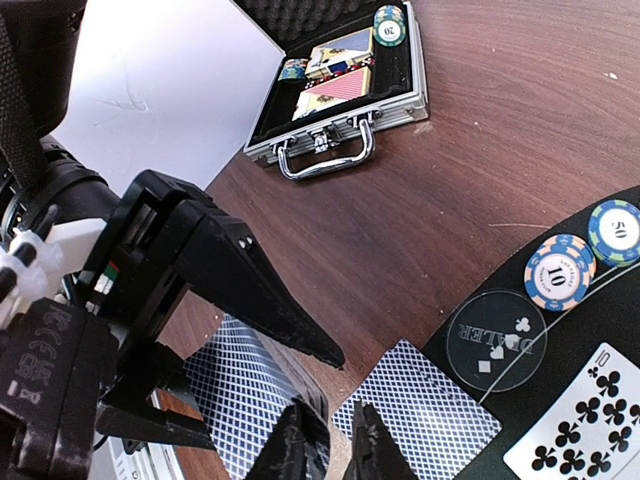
Input: How far is the surface at (99, 421) from where the picture was taken in centimeters?
Output: 9.6
Input: distance from camera to the surface at (245, 98) in centimeters?
Output: 47.0
Input: Estimate, in the real 3D scene, the distance from the surface at (316, 70) to the surface at (134, 412). Give it in centimeters.
Output: 39.9
Input: What distance is the surface at (589, 296) from the camera at in centimeters?
Output: 15.3
Input: I want the one farther from the camera, the surface at (134, 412) or the surface at (316, 70).
Output: surface at (316, 70)
Input: Distance of the surface at (235, 459) from the lens in centimeters?
Output: 10.3
